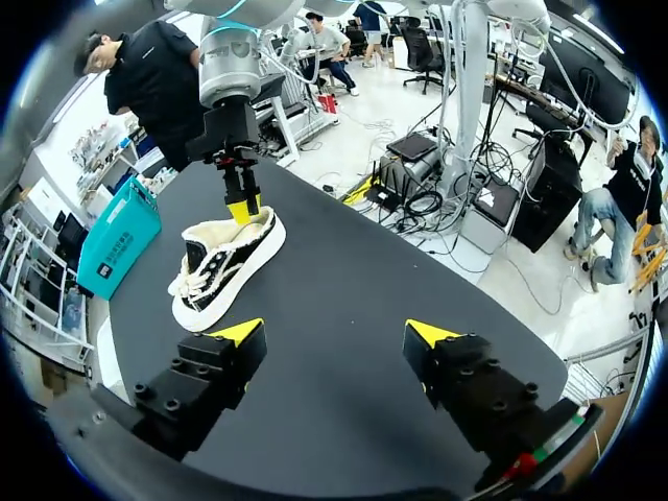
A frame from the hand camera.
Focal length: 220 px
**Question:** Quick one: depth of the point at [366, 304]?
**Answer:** 299 mm.

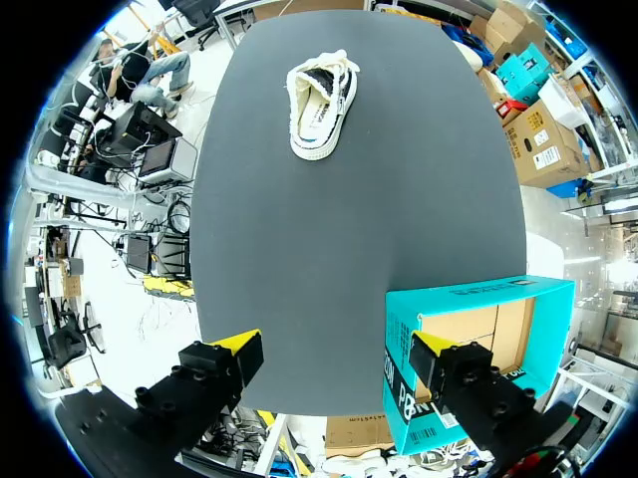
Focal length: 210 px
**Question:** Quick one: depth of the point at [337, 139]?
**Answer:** 322 mm.

